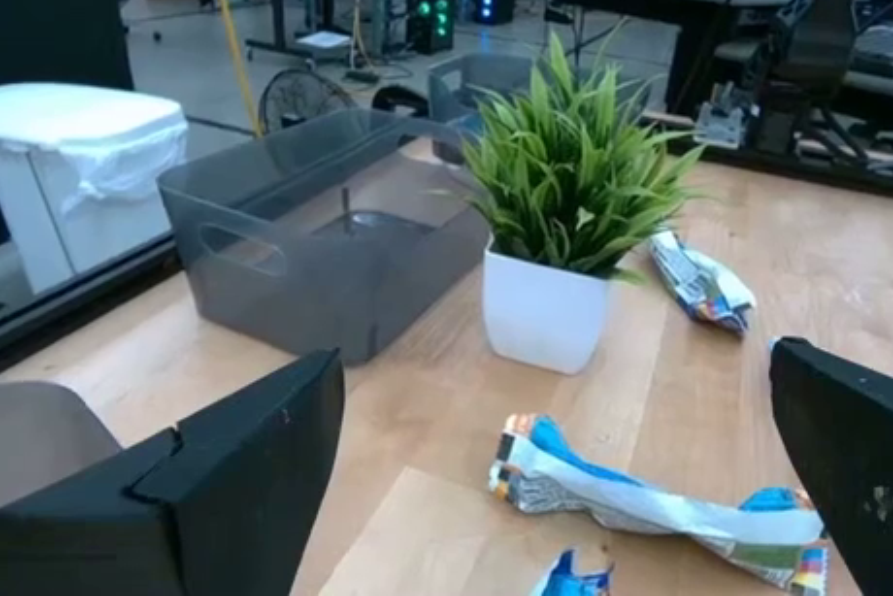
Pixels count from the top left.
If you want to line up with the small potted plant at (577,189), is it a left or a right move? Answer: Right
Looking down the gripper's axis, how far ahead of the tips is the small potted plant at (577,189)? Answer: 18.8 centimetres
